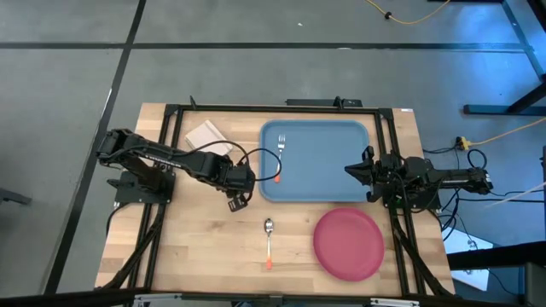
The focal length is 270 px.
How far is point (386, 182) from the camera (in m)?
0.85
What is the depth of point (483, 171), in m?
0.93
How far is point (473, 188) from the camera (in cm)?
91.9
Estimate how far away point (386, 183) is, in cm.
86.3
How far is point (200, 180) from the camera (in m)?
0.69
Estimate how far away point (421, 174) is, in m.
0.77
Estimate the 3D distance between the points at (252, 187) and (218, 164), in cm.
11.5
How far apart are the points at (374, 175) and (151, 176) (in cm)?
71.5
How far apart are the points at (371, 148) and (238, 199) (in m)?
0.46
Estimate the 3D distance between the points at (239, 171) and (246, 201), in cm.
13.5
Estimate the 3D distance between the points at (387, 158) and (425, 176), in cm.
15.9
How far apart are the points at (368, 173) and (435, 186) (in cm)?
27.5
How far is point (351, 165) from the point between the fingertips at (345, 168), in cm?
2.0
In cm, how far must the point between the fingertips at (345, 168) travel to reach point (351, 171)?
2.2
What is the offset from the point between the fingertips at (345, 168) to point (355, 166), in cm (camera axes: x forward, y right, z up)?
-0.3, 2.9, 0.6
